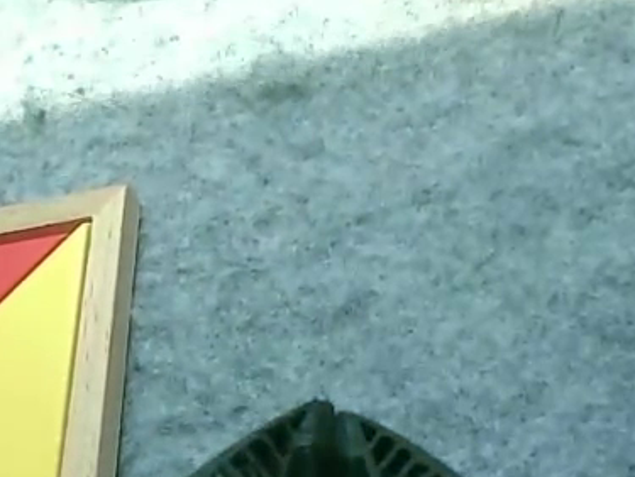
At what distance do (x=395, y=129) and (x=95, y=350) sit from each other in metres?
0.10

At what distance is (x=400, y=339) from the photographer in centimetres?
17.9

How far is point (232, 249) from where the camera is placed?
207 millimetres

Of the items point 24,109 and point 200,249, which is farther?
point 24,109

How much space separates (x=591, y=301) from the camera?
0.17 metres

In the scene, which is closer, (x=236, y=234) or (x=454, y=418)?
(x=454, y=418)

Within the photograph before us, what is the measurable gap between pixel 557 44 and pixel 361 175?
0.214 feet

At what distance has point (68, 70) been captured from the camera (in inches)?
10.35

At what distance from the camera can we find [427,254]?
0.19 m

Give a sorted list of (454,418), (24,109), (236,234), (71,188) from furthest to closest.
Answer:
(24,109)
(71,188)
(236,234)
(454,418)

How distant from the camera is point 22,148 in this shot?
250mm

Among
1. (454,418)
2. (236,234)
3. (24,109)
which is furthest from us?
(24,109)

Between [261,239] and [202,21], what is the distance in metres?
0.09

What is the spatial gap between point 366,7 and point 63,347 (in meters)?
0.13

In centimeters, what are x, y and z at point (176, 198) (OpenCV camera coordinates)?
(-4.0, -1.1, 22.2)

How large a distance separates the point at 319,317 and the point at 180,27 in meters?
0.12

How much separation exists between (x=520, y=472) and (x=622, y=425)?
0.02 meters

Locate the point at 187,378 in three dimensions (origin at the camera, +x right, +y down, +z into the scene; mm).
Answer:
(-32, 35, 191)

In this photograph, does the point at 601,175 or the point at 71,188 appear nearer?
the point at 601,175

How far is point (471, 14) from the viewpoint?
0.735 feet

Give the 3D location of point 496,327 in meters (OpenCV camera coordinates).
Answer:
(0.041, 0.021, 0.173)

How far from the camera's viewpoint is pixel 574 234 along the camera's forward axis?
179mm

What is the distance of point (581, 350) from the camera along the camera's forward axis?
6.47 inches
